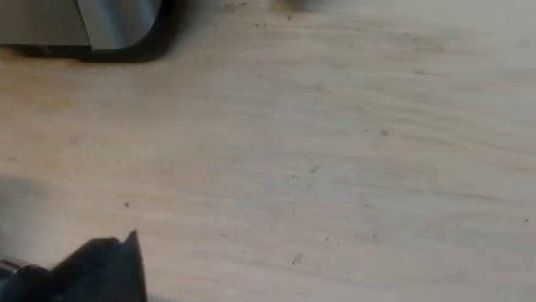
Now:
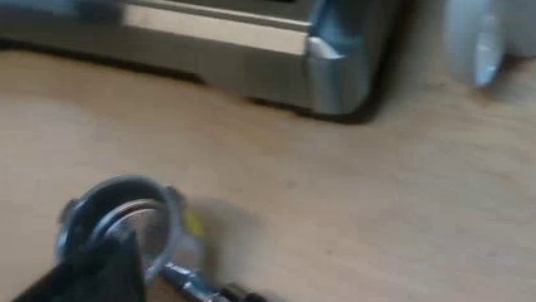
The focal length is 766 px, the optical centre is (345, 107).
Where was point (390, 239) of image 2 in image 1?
[197, 176]
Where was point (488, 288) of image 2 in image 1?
[310, 207]
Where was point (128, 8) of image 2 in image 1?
out of view
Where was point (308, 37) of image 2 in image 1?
out of view
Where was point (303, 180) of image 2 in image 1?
[92, 130]
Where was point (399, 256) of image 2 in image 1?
[209, 191]
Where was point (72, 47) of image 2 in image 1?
out of view
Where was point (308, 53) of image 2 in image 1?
out of view
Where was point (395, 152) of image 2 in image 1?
[196, 82]
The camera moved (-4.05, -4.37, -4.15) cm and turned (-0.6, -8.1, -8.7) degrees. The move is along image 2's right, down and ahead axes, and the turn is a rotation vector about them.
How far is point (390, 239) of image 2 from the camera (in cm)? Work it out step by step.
Same point in image 1: (197, 176)
Lens distortion: small
Without the rotation = (197, 176) rotated by (0.6, 8.1, 8.7) degrees = (299, 152)
Shift in x = 299 - 390 = -91 px
Pixels from centre = 299 - 345 = -46 px
Depth = (focal length * move right - pixels from centre * move ahead) / shift = (766 * (-4.05) - (-46) * (-4.15)) / (-91) = (-3102.3 - 190.9) / (-91) = -3293.2 / (-91) = 36.2 cm
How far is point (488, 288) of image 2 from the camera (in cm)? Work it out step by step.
Same point in image 1: (310, 207)
Lens distortion: small
Without the rotation = (310, 207) rotated by (0.6, 8.1, 8.7) degrees = (404, 201)
Shift in y = 201 - 288 = -87 px
Pixels from centre = 201 - 107 = 94 px
Depth = (focal length * move down - pixels from centre * move ahead) / shift = (766 * (-4.37) - 94 * (-4.15)) / (-87) = (-3347.42 - (-390.1)) / (-87) = -2957.32 / (-87) = 34.0 cm
